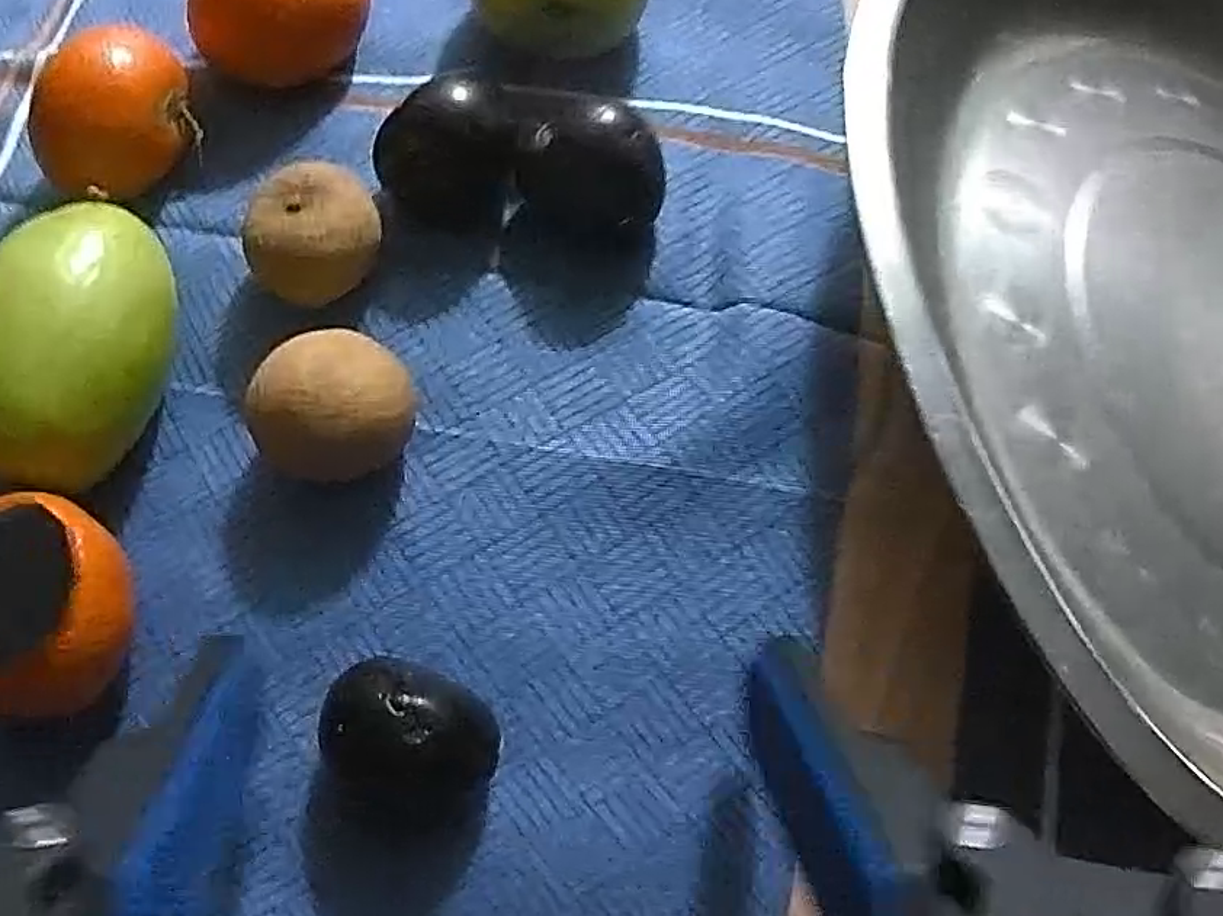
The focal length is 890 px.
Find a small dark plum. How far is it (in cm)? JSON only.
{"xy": [407, 738], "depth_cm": 11.5}
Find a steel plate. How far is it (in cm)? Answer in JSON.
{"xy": [1213, 324], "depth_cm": 15.0}
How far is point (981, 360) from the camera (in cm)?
14.8
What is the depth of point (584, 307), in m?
0.16
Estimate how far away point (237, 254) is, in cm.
16.6
